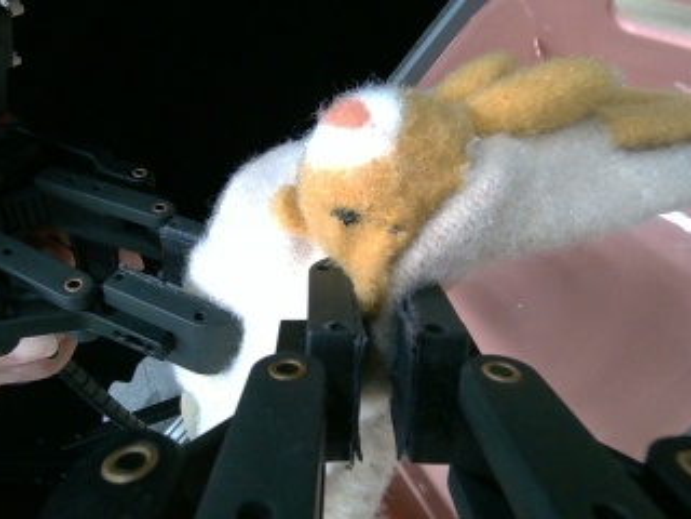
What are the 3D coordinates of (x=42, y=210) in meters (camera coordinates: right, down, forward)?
(-0.109, -0.017, 0.162)

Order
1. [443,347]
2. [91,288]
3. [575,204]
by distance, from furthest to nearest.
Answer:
[91,288], [575,204], [443,347]

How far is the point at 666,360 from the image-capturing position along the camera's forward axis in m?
0.214

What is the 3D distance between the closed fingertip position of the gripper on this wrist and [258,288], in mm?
25

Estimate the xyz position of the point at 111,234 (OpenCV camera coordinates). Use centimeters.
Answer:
(-8.8, -0.9, 17.2)

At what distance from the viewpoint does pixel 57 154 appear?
174mm

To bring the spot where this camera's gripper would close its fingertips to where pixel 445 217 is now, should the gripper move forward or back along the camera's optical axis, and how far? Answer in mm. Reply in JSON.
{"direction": "back", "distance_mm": 20}

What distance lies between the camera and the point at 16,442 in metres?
1.099

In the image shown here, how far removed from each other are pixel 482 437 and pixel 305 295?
0.185 feet

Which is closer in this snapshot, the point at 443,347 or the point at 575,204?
the point at 443,347

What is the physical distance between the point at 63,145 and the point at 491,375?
0.176m

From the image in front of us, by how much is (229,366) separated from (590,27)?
0.785ft

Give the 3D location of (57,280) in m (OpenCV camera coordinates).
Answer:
(-0.080, 0.006, 0.125)

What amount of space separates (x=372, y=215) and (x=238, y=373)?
6.8 cm

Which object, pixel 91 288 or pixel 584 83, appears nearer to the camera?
pixel 584 83

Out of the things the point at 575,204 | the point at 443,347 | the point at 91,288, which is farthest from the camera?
the point at 91,288

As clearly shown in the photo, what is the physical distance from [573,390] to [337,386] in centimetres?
19.7

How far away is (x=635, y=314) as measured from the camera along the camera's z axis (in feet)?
0.746

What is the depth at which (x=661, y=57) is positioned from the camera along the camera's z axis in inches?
8.65

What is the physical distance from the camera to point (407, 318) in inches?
3.32

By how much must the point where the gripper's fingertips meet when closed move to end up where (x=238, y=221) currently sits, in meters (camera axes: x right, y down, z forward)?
(-0.030, -0.016, 0.008)

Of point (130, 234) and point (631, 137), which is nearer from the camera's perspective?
point (631, 137)

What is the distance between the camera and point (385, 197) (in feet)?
0.294

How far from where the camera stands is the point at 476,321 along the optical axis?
0.901 ft

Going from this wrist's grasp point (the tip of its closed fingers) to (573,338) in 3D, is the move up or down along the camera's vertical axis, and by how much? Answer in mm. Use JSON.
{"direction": "down", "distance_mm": 33}

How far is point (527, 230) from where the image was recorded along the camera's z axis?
0.334 ft

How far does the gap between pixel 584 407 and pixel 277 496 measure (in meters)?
0.222
